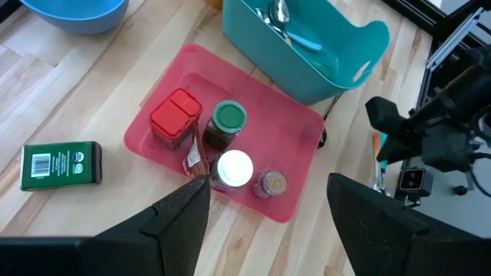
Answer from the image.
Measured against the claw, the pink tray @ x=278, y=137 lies right.
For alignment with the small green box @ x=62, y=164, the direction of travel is left.
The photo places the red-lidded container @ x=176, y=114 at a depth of thirty-two centimetres.
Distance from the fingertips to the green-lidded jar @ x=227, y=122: twenty-one centimetres.
